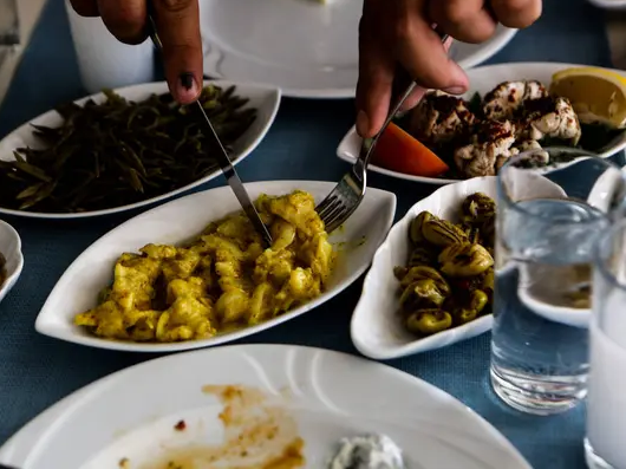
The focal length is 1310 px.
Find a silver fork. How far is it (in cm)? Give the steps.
Position in the image: (357, 174)
Endpoints: (326, 230), (439, 34)
Span in pixels = sqrt((439 - 326)**2 + (230 - 34)**2) = 226 px
Actual span ~ 14.4 cm
Depth = focal length * actual span / span in pixels = 1310 * 14.4 / 226 = 83.5 cm
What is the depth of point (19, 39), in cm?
109.4
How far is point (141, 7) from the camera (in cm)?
74.9
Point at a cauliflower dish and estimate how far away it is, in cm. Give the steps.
Position in the image: (216, 278)
Endpoints: (79, 325), (327, 238)
Span in pixels = sqrt((327 - 79)**2 + (325 - 238)**2) = 263 px
Actual span ~ 15.8 cm
Depth = focal length * actual span / span in pixels = 1310 * 15.8 / 263 = 78.7 cm
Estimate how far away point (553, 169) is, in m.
0.695
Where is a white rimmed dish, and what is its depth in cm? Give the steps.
Position in the image: (188, 227)
Endpoints: (50, 294), (393, 213)
Span in pixels = sqrt((393 - 50)**2 + (294 - 213)**2) = 352 px
Actual span ~ 22.2 cm
Depth = focal length * actual span / span in pixels = 1310 * 22.2 / 352 = 82.6 cm
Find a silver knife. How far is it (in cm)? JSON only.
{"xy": [220, 149], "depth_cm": 80.6}
